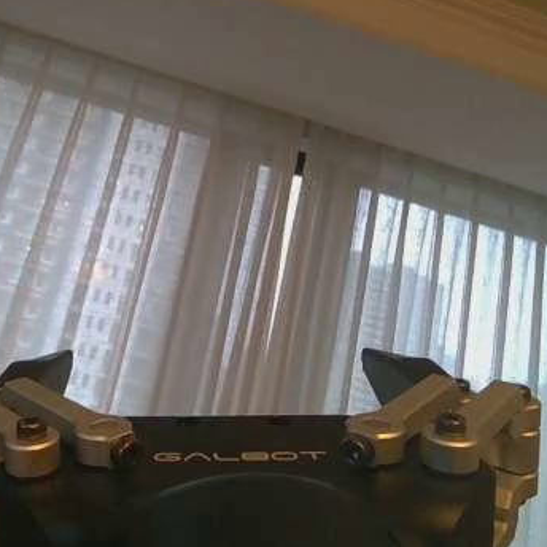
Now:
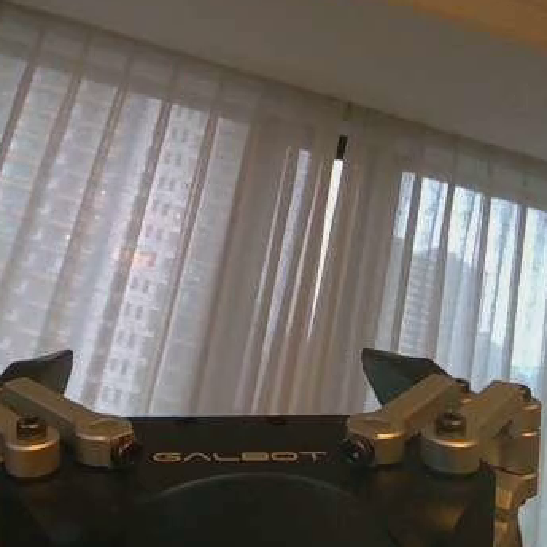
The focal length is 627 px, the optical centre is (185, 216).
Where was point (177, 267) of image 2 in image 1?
[137, 280]
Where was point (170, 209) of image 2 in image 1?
[132, 221]
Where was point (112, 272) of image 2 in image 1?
[72, 284]
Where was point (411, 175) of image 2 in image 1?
[367, 192]
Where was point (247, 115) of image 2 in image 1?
[208, 129]
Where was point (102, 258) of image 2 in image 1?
[61, 271]
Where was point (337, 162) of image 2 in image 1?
[296, 178]
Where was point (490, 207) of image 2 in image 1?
[443, 223]
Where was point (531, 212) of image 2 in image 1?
[482, 229]
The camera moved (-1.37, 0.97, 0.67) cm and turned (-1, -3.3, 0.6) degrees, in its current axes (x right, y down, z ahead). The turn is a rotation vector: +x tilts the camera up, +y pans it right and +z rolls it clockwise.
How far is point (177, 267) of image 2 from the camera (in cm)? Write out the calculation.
In image 1: (137, 280)
Lens distortion: small
Corrected for the turn = (137, 280) rotated by (1, 3.3, -0.6) degrees = (174, 269)
Disparity in x = 174 − 177 = -3 px, too small to triangulate
Depth by eye ≈ 239.5 cm
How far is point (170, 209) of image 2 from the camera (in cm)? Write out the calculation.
In image 1: (132, 221)
Lens distortion: small
Corrected for the turn = (132, 221) rotated by (1, 3.3, -0.6) degrees = (168, 210)
Disparity in x = 168 − 170 = -2 px, too small to triangulate
Depth by eye ≈ 244.1 cm
